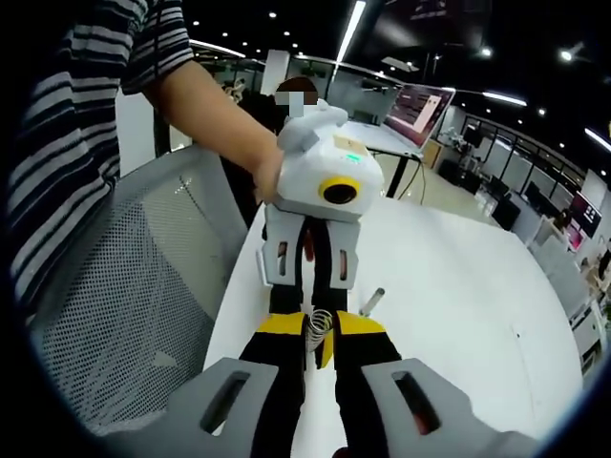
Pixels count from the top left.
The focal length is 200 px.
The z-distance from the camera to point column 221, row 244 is 29.3cm.
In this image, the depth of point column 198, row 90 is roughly 17.2cm.
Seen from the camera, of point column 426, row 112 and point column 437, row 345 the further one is point column 426, row 112.
